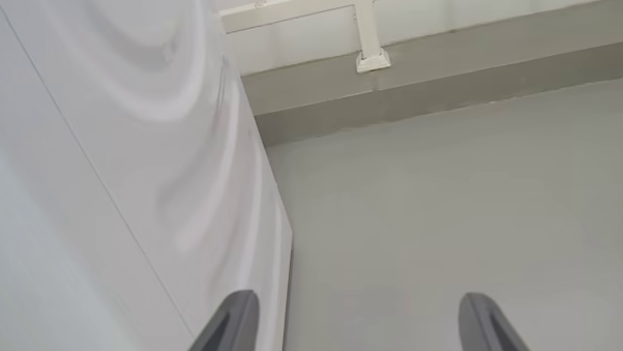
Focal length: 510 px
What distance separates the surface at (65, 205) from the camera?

About 10.7 in

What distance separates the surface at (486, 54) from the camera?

About 43.7 in

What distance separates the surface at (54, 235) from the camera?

About 10.5 in

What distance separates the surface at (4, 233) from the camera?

About 10.4 in

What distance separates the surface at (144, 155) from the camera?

About 14.7 in

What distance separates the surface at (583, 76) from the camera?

About 40.5 in

